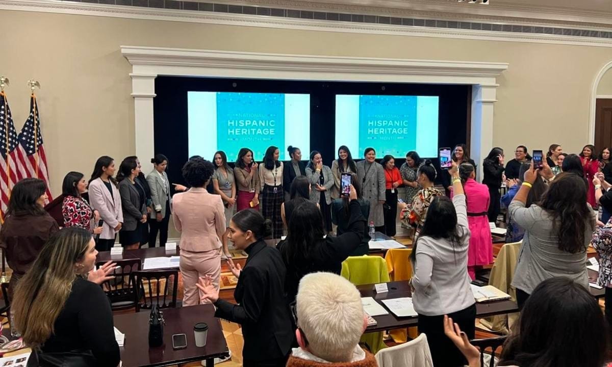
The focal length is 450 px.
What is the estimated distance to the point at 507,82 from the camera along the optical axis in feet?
25.3

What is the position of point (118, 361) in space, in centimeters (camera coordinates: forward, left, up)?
(182, 76, -72)

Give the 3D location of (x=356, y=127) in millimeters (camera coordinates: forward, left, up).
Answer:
(7457, -829, 922)

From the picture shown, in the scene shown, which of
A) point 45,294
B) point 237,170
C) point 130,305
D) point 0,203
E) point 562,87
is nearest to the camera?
point 45,294

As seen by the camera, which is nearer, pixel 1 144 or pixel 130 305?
pixel 130 305

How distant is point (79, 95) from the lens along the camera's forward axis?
5.93 metres

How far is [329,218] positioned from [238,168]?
5.23 feet

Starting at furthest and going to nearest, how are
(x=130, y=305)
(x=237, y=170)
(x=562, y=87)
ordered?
(x=562, y=87) → (x=237, y=170) → (x=130, y=305)

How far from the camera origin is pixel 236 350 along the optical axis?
12.0 feet

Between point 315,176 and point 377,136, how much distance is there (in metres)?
1.56

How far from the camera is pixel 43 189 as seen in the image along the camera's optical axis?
323 centimetres

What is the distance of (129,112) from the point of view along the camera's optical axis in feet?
20.2

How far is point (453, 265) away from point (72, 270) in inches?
69.7

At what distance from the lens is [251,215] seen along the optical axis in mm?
2162

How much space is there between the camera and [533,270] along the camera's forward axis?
2678 mm

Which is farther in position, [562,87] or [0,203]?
[562,87]

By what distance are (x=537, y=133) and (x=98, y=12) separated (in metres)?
7.24

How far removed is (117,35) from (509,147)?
6.45 m

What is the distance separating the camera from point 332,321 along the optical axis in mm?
1320

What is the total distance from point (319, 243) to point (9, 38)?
538 centimetres

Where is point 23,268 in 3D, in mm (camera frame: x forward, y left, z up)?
(3262, 2038, -617)

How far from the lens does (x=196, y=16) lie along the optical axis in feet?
20.3

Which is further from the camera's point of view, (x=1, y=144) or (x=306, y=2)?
(x=306, y=2)
